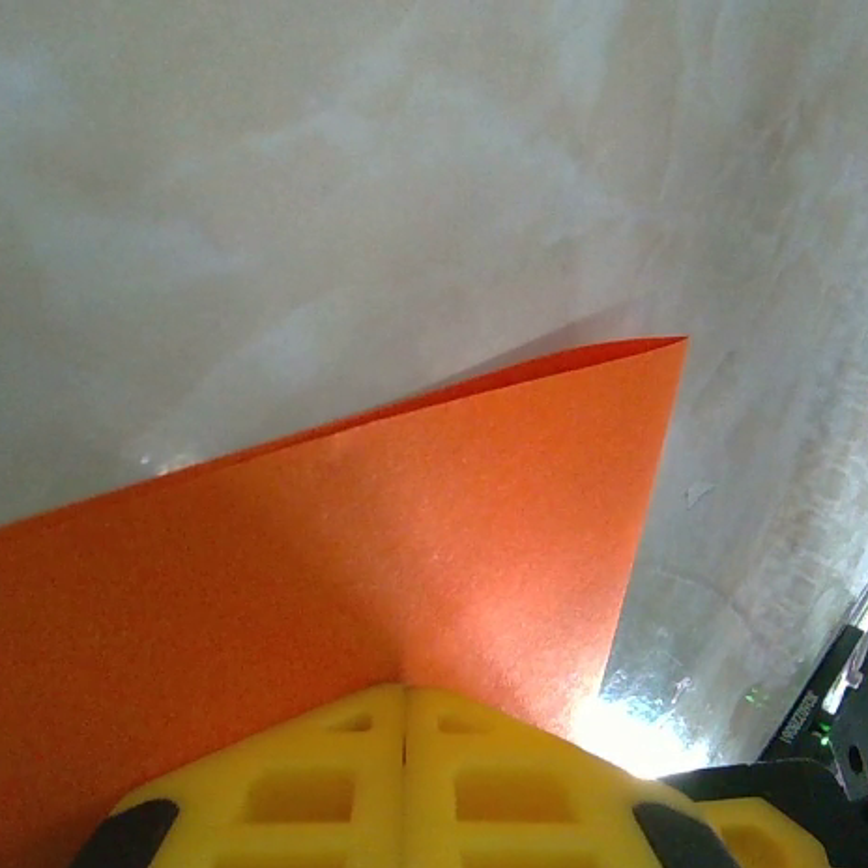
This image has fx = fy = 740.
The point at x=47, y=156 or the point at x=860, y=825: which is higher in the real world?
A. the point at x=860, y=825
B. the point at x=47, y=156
A
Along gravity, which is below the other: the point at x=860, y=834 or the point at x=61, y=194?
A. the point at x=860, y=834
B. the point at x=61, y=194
B
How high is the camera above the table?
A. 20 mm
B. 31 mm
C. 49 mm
C
